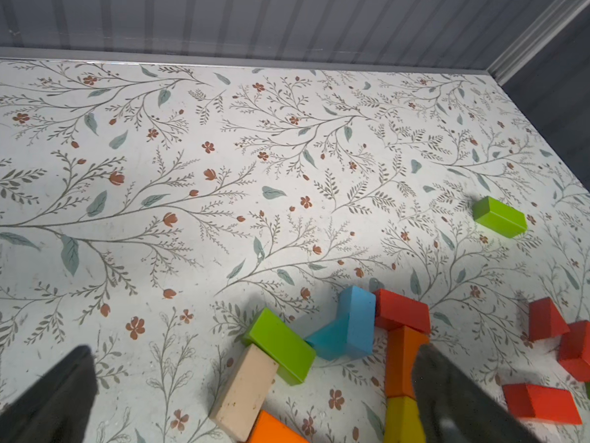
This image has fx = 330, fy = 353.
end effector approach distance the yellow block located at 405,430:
100 mm
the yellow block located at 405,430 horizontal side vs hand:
Right
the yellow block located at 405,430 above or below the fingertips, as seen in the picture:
Below
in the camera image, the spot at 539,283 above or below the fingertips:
Above
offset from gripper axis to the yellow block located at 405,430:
133 mm to the right, 230 mm down
